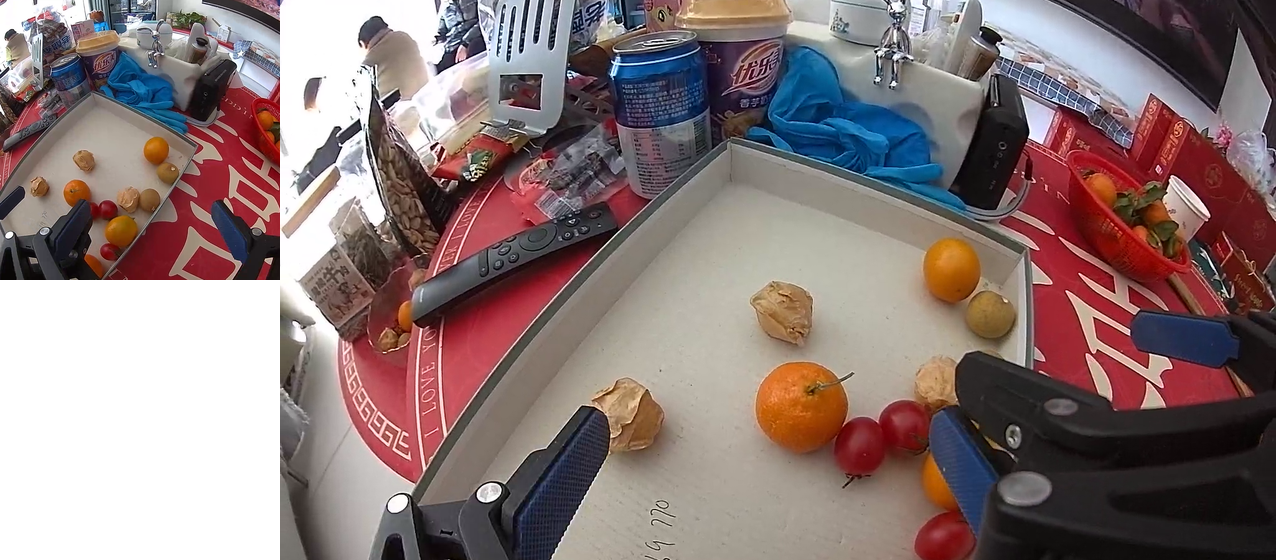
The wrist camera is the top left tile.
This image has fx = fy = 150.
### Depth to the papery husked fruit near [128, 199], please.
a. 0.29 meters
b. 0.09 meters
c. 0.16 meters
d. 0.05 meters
c. 0.16 meters

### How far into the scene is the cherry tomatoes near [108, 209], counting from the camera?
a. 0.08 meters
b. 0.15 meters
b. 0.15 meters

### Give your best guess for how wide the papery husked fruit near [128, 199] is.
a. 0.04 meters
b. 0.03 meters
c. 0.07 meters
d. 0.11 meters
b. 0.03 meters

